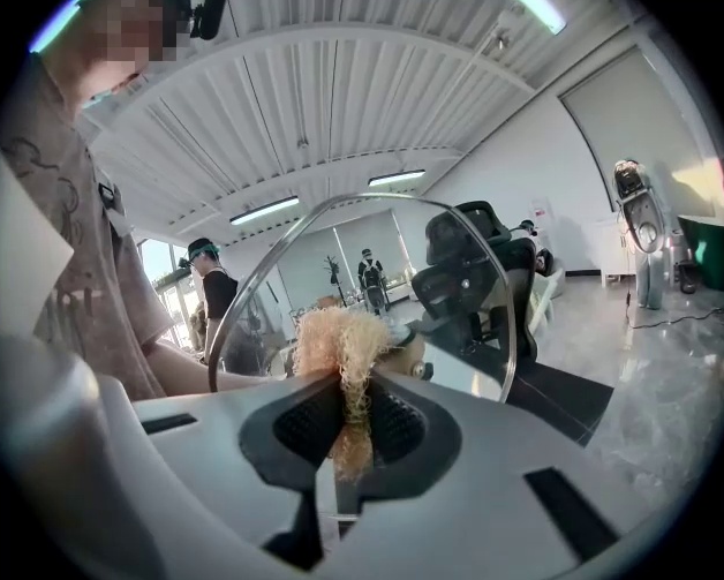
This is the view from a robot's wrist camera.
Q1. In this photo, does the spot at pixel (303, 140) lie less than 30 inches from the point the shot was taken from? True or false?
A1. False

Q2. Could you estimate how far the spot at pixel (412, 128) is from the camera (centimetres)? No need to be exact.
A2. Maybe 200 centimetres.

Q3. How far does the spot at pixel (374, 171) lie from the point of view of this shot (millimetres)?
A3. The spot at pixel (374, 171) sits about 3026 millimetres away.

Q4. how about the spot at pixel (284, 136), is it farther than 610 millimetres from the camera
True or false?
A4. True

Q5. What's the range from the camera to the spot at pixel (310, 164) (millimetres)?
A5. Somewhere near 2222 millimetres.

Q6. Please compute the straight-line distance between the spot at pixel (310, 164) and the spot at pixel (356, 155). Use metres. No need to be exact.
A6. They're about 0.76 metres apart.

